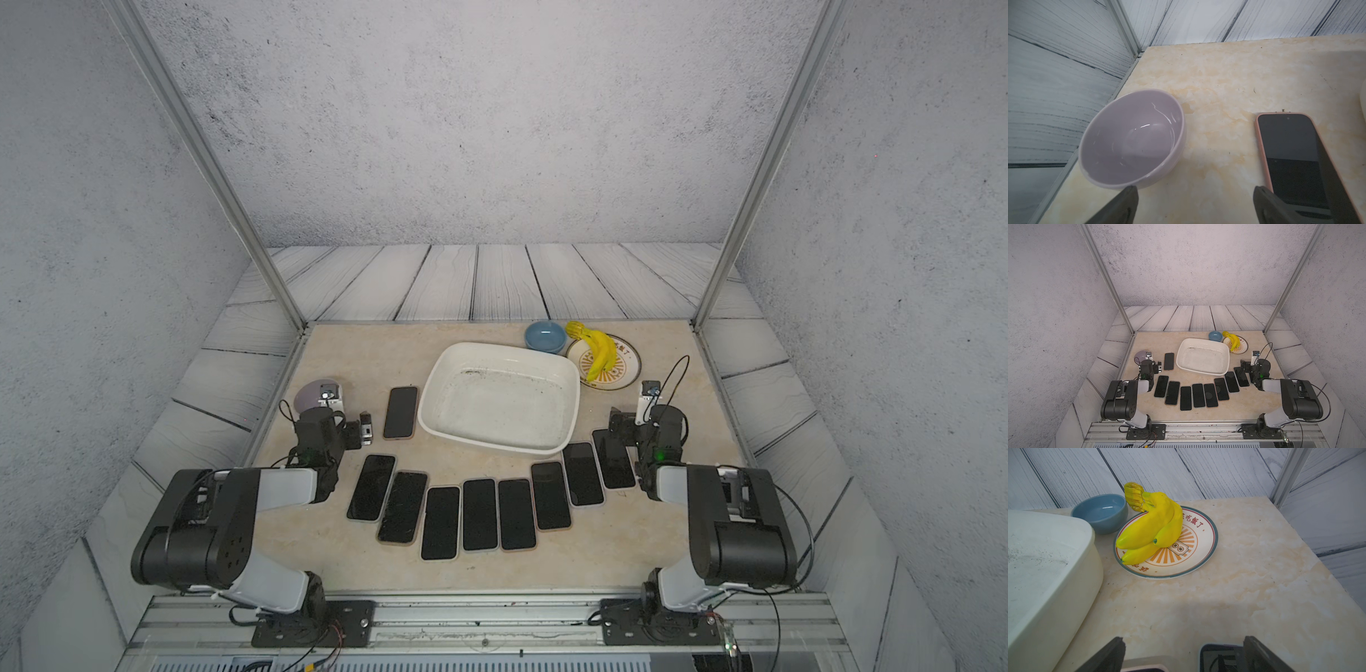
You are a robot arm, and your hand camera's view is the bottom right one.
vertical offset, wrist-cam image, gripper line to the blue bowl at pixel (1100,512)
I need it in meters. 0.058 m up
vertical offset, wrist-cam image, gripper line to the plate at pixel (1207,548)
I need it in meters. 0.012 m up
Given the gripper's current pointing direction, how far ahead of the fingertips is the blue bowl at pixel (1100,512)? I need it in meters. Approximately 0.279 m
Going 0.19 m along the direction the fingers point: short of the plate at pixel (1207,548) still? Nope
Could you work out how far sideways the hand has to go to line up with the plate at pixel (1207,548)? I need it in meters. 0.040 m to the right
